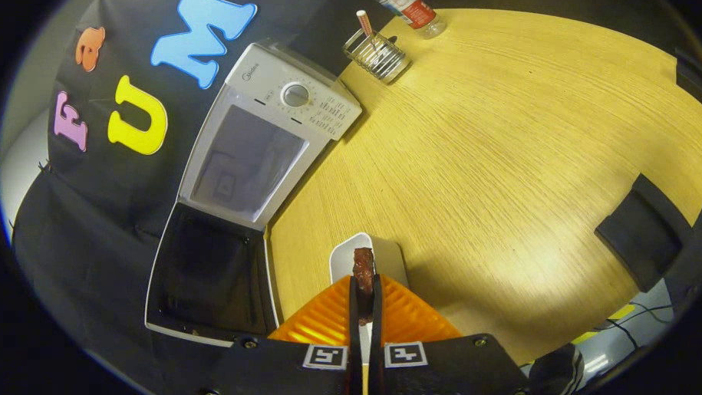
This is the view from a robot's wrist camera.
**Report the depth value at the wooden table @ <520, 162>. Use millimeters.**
188 millimeters.

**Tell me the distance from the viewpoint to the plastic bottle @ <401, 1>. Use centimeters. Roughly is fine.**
Approximately 28 centimeters.

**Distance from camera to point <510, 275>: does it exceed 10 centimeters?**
Yes.

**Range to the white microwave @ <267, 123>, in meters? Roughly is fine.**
I'd say 0.43 meters.

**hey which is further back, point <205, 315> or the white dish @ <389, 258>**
It would be point <205, 315>.

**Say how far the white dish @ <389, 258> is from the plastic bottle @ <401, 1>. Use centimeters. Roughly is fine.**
~43 centimeters

